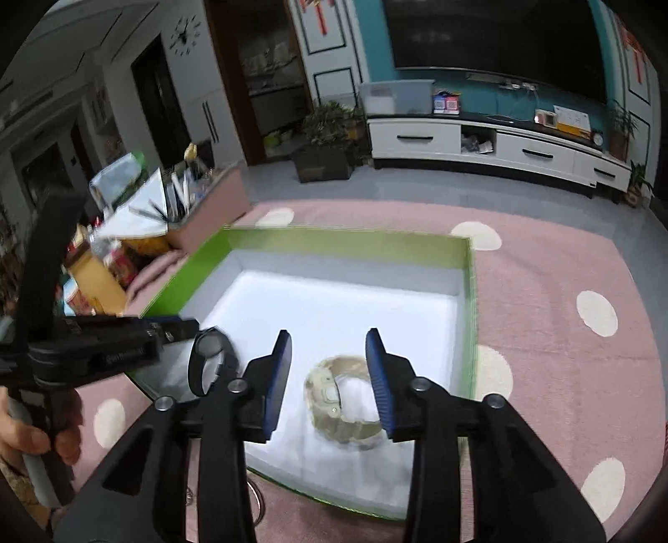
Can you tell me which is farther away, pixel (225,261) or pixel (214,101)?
pixel (214,101)
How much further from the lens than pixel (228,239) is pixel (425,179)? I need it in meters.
1.18
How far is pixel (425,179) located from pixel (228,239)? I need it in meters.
1.49
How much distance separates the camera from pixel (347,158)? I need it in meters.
1.59
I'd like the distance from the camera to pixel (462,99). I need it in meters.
1.34
